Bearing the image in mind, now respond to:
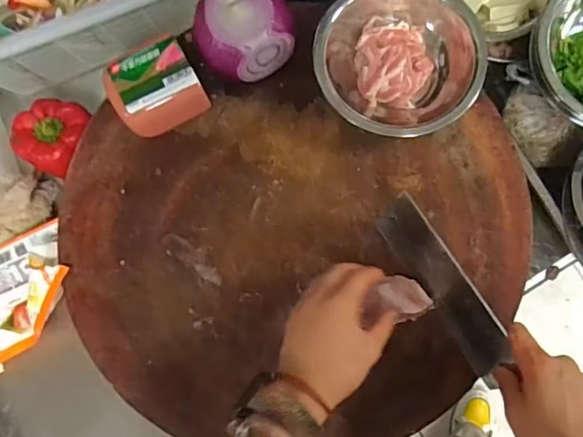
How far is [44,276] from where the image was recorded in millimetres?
551

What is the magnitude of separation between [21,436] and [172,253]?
0.937 ft

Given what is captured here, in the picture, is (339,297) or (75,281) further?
(75,281)

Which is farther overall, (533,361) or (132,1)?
(132,1)

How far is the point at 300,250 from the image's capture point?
523 mm

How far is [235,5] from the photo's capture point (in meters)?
0.512

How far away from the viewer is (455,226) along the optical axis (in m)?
0.505

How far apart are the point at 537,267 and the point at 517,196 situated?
117 millimetres

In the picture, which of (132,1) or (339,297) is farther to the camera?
(132,1)

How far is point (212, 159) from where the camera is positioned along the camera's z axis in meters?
0.556

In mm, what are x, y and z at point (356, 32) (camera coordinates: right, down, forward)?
(73, -203, 550)

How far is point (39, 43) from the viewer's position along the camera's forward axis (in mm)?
569

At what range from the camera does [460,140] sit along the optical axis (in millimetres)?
524

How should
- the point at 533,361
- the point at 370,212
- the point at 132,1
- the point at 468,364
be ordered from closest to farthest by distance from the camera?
1. the point at 533,361
2. the point at 468,364
3. the point at 370,212
4. the point at 132,1

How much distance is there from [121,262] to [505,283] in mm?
399

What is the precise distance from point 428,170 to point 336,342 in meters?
0.221

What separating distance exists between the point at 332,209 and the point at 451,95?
0.571 ft

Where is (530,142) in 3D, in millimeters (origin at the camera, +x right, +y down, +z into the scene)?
(289, -92, 571)

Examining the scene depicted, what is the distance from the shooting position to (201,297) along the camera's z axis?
0.525 metres

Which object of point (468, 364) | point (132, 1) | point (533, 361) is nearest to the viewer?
point (533, 361)

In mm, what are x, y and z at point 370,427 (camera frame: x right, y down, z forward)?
(80, 209, 481)

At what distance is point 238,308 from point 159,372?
0.323 feet

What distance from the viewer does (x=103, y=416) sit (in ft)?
1.935
